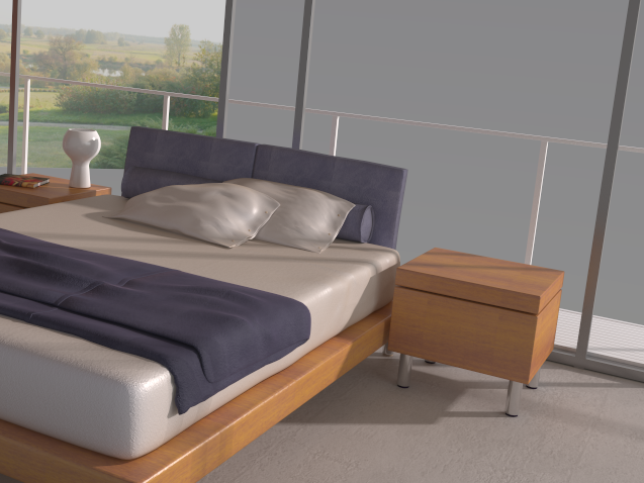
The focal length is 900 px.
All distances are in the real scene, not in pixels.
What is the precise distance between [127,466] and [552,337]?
7.90ft

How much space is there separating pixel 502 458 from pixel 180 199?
6.25 ft

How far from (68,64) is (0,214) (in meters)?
20.0

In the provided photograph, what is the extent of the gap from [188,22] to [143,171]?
20267mm

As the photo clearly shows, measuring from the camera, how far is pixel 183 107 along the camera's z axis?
81.1ft

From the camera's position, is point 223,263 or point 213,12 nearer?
point 223,263

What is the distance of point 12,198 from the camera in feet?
16.2

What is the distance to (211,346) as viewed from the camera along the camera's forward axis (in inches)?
109

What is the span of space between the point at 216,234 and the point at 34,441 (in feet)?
5.61

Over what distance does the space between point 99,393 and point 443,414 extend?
1860 millimetres

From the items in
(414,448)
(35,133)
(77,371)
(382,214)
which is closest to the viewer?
(77,371)

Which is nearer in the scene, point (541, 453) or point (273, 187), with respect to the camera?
point (541, 453)

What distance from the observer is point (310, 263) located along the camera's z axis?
3.94 meters

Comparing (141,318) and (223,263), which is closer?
(141,318)

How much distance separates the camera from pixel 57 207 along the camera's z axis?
4578mm

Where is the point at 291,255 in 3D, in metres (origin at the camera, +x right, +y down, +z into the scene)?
(-0.14, 0.06, 4.06)

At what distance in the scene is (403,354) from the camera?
4.10m

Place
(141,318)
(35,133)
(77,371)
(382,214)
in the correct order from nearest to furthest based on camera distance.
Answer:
(77,371), (141,318), (382,214), (35,133)

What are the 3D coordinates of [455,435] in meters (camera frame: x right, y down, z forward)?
(0.54, 0.78, 3.74)

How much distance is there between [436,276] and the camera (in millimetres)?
3975

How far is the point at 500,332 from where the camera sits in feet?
12.8

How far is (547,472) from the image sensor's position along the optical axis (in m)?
3.50

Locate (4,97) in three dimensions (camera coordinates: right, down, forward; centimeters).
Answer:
(-822, -373, 2253)
